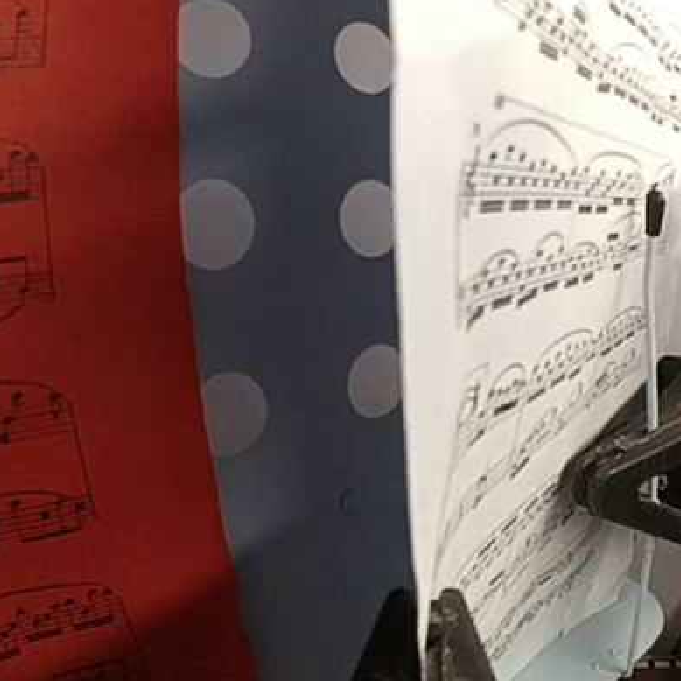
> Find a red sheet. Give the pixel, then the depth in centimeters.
(0, 312), 9 cm
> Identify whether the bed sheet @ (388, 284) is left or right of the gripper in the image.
no bed sheet in view
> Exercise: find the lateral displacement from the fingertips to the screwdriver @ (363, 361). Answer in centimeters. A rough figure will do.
not in the image
